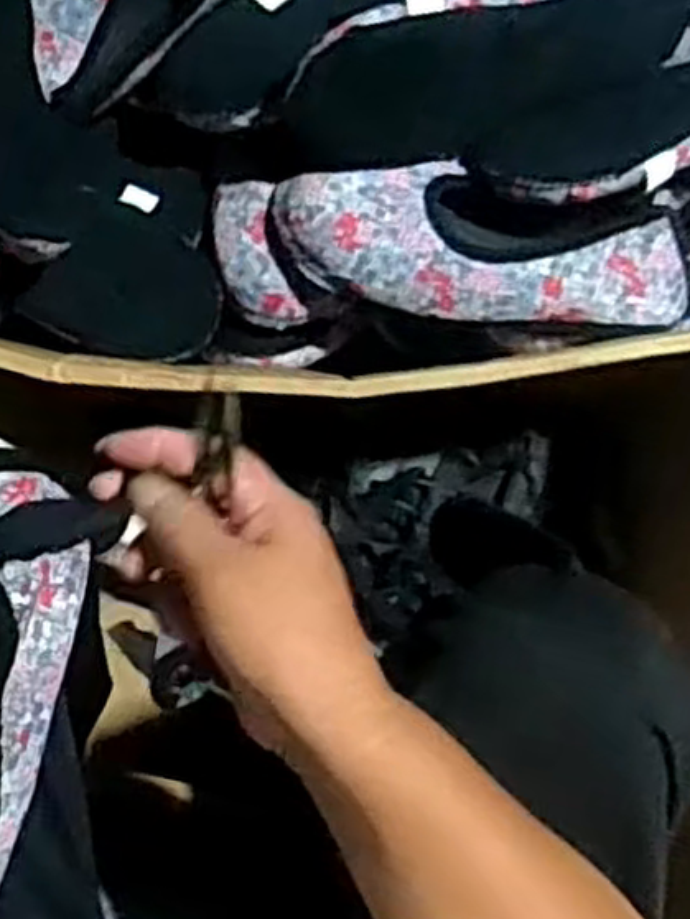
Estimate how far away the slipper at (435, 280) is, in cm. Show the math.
Edges: (275, 228), (684, 262)
Physical size across the view ≈ 25.1 cm
Size in the image = √((684 - 275)² + (262 - 228)²) = 410 px
Focal length ≈ 1170 px
Distance from the camera = focal length · physical size / size in the image = 1170 · 25.1 / 410 = 71.6 cm
